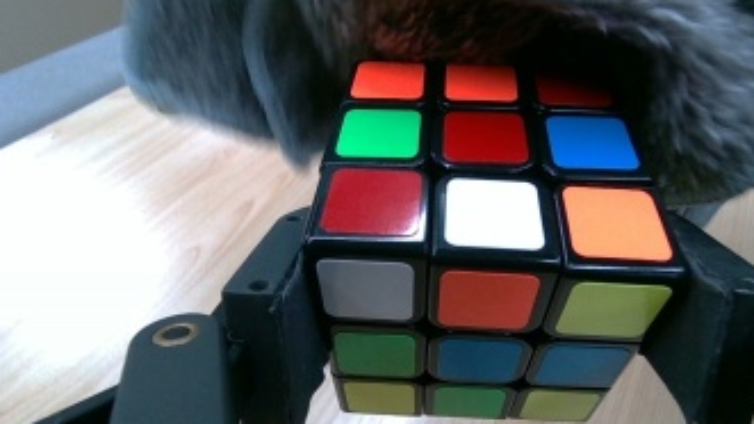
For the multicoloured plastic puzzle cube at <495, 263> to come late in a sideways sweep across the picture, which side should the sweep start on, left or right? left
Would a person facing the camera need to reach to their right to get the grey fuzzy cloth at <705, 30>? no
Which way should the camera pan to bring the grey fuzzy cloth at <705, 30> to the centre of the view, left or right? right
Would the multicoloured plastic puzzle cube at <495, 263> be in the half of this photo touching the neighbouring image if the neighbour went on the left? no
